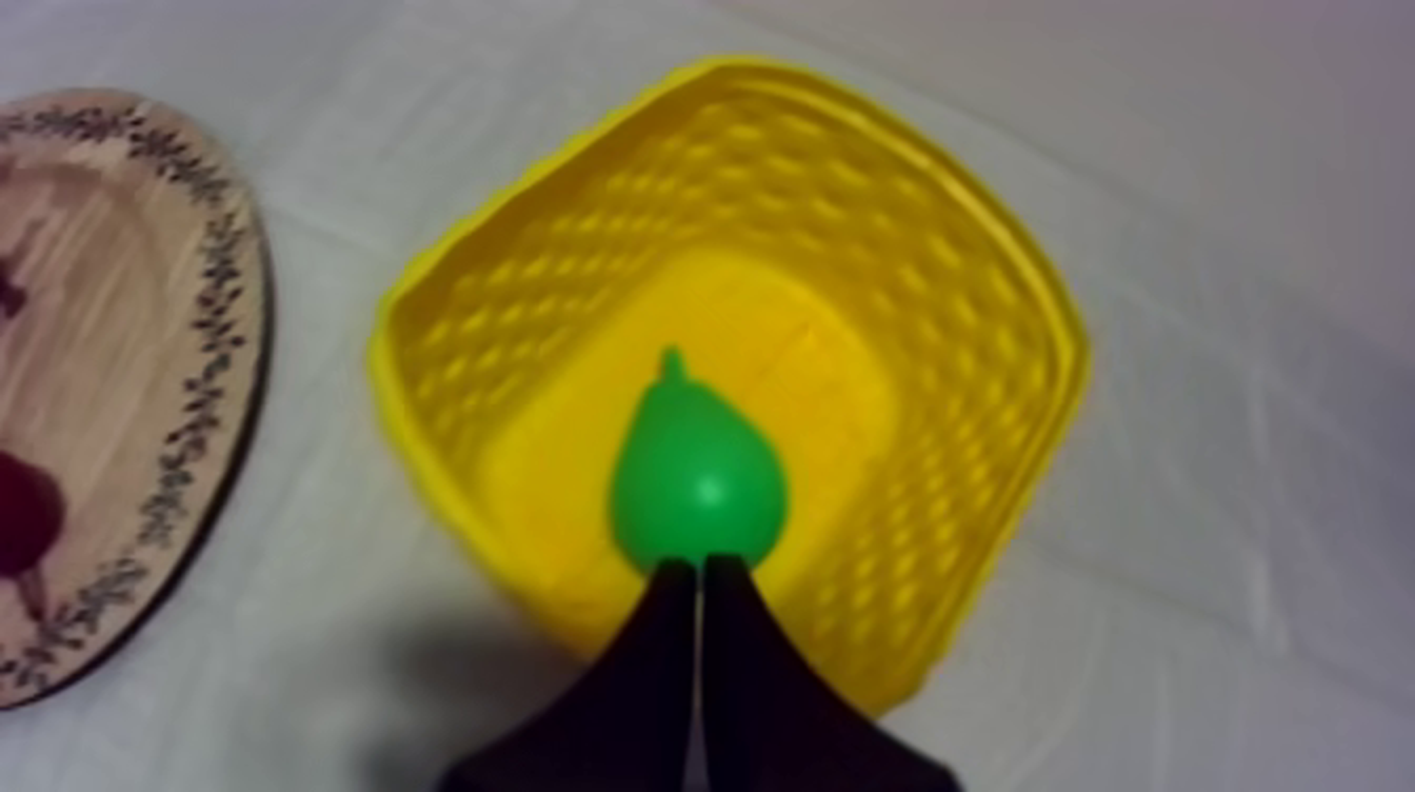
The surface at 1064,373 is 0.093 metres above the tabletop.
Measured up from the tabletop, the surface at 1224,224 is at 0.020 metres.
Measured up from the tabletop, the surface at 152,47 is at 0.000 metres.
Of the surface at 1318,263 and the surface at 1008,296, the surface at 1008,296 is higher.
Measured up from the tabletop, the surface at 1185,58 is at 0.105 metres.
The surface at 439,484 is 0.107 metres above the tabletop.
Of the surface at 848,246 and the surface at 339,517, the surface at 848,246 is higher.
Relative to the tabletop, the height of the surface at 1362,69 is 0.169 metres.
